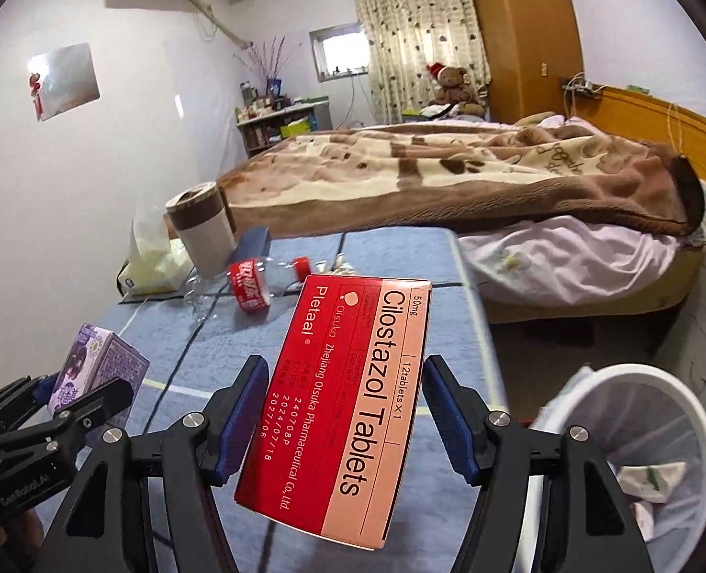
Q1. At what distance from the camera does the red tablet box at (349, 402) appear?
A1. Depth: 9.9 centimeters.

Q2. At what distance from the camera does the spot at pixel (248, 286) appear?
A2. Depth: 31.2 centimeters.

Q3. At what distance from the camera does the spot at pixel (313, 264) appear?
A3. Depth: 40.1 centimeters.

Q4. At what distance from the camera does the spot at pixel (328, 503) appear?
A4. Depth: 7.9 centimeters.

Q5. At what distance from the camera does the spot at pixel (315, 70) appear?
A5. Depth: 210.1 centimeters.

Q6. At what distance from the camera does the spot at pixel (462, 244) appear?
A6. Depth: 50.0 centimeters.

